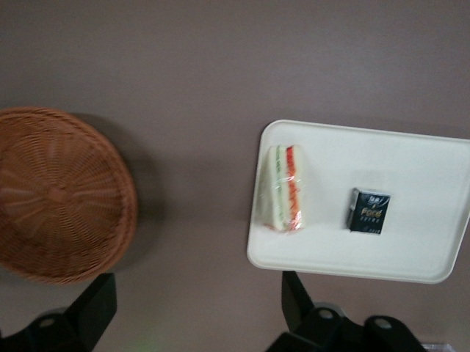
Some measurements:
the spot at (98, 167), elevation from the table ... 0.017 metres
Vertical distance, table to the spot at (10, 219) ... 0.016 metres
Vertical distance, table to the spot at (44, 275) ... 0.053 metres
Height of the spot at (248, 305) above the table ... 0.000 metres
